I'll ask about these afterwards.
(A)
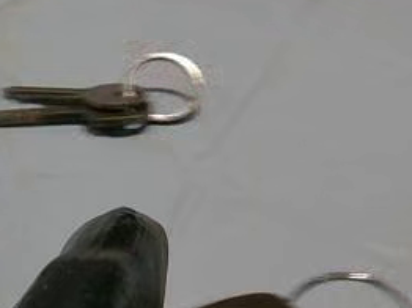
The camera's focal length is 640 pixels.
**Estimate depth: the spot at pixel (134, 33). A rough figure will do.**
26 cm

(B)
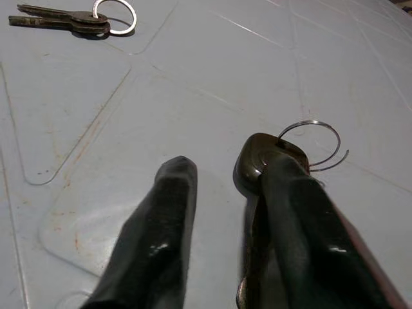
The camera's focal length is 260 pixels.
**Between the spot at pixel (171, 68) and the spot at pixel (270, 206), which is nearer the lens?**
The spot at pixel (270, 206)

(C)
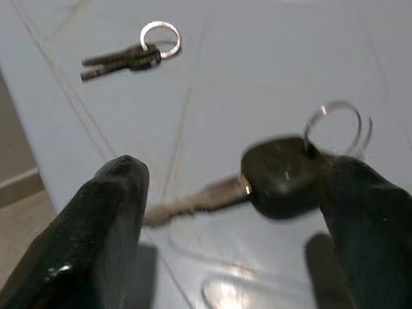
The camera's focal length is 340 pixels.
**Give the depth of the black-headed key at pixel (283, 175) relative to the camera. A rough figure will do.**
13 cm

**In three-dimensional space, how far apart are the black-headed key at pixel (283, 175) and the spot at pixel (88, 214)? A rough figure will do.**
8 cm

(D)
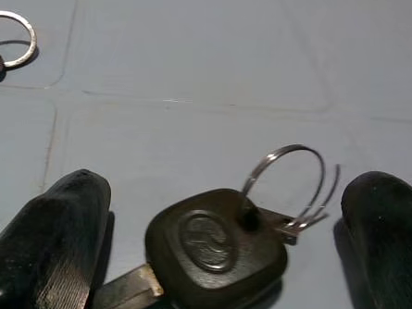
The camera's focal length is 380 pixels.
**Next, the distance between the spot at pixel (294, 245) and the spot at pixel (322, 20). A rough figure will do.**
14 cm

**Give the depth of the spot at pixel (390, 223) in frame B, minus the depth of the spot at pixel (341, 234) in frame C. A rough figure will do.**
4 cm

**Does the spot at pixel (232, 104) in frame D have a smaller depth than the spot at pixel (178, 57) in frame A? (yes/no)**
Yes

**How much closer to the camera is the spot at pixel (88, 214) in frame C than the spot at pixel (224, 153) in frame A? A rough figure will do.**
13 cm

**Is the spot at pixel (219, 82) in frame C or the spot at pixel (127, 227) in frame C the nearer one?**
The spot at pixel (127, 227) in frame C

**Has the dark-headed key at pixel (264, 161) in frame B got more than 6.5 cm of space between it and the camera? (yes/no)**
Yes

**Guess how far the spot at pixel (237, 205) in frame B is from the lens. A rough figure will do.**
11 cm

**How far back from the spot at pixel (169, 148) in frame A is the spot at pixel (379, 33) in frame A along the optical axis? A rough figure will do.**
8 cm

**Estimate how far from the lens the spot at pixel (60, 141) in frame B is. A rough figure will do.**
10 cm

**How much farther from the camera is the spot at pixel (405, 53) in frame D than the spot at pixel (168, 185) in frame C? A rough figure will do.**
4 cm

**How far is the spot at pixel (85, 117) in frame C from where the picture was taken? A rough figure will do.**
17 cm

